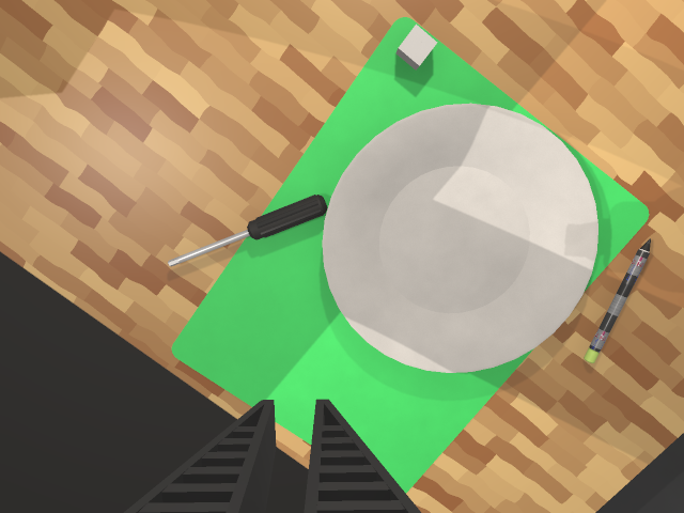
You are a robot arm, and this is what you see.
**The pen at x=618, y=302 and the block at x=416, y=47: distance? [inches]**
11.0 inches.

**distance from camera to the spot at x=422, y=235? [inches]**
16.2 inches.

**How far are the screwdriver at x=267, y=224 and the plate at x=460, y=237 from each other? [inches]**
6.5 inches.

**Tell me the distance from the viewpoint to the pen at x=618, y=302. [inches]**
16.5 inches.

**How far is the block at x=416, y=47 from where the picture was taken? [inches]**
14.2 inches.

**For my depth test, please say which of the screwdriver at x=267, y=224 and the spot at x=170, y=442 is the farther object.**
The spot at x=170, y=442.

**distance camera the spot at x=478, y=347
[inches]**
16.6 inches.

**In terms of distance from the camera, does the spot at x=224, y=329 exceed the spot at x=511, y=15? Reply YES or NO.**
YES.

